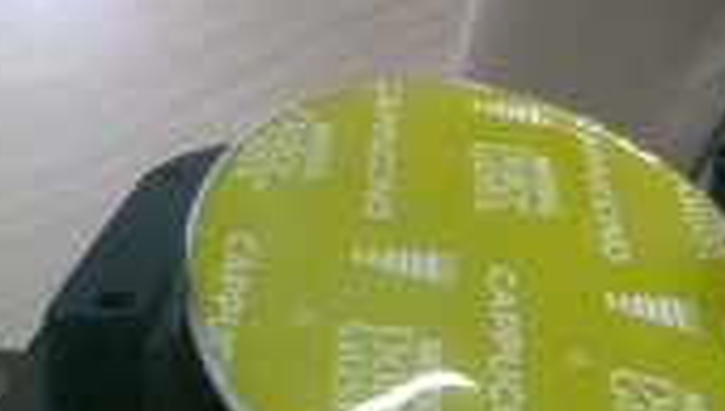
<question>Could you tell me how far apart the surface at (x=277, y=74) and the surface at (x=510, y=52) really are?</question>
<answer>I'd say 0.124 m.</answer>
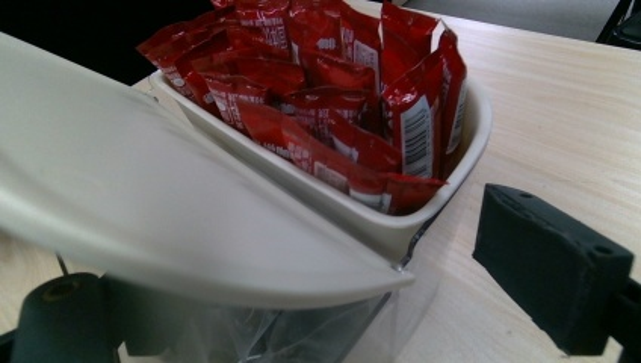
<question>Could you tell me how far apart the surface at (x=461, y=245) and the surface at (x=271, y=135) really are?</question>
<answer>I'd say 0.168 m.</answer>
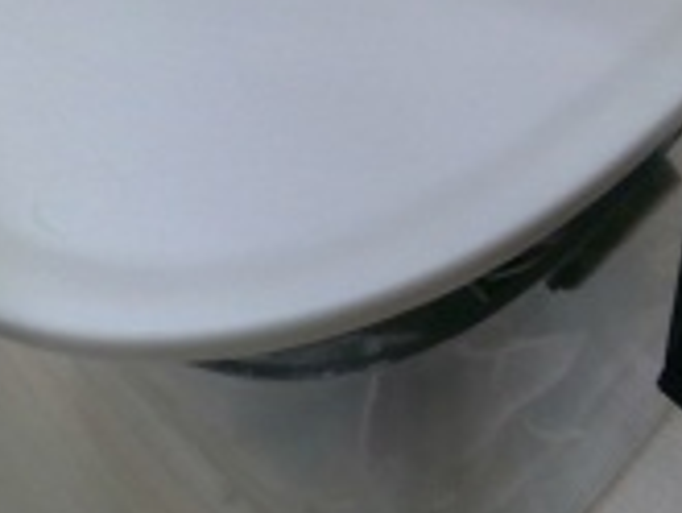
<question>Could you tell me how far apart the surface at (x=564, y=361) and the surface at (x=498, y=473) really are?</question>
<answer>I'd say 0.022 m.</answer>
